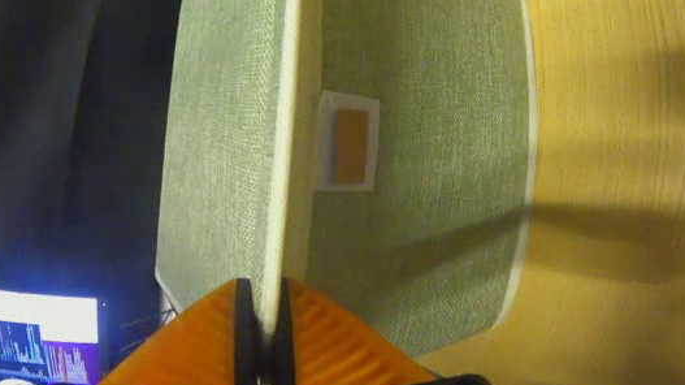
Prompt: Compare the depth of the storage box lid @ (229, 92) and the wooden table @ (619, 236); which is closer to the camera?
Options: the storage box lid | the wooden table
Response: the storage box lid

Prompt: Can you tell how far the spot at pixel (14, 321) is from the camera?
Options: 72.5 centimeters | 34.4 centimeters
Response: 72.5 centimeters

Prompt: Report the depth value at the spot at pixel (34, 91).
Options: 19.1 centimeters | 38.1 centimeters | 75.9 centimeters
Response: 75.9 centimeters

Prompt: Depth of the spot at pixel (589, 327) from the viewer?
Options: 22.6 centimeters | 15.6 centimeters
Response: 22.6 centimeters

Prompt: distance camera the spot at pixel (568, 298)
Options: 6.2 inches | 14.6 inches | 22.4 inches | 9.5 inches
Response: 9.5 inches

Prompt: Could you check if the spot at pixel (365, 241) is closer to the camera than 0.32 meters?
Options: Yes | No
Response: Yes

